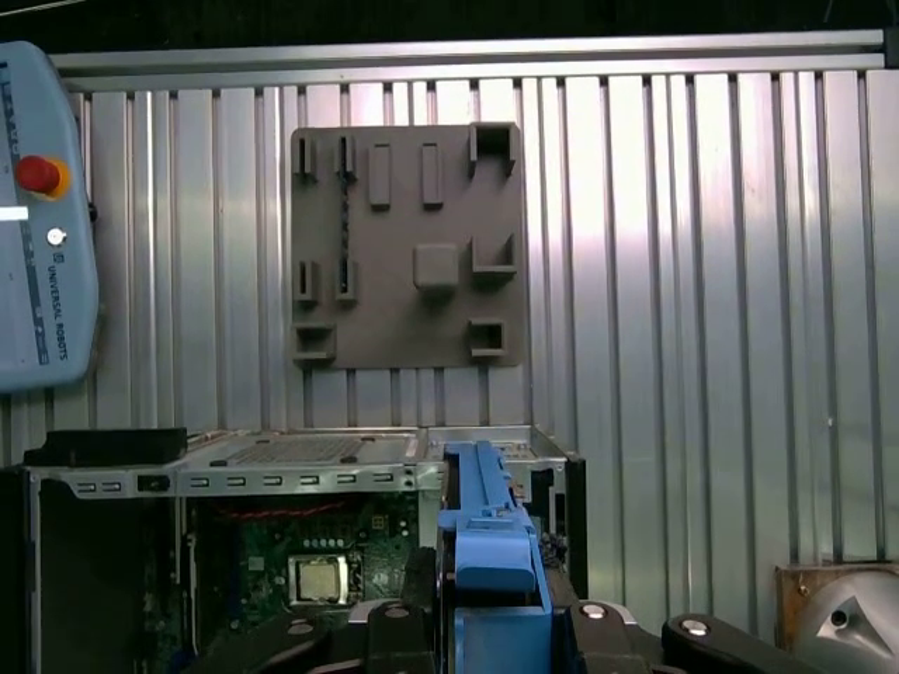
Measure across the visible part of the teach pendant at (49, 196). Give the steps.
Real size: about 28.0 cm
Edges: (49, 59), (49, 386)
Size in the image = 386 - 59 = 327 px
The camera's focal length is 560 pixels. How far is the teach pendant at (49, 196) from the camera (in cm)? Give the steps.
Depth = focal length * real size / size in the image = 560 * 28.0 / 327 = 48.0 cm
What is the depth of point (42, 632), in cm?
33.7
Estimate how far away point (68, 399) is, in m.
0.501
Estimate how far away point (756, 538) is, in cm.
50.0
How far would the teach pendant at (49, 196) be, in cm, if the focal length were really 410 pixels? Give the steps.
Depth = focal length * real size / size in the image = 410 * 28.0 / 327 = 35.1 cm
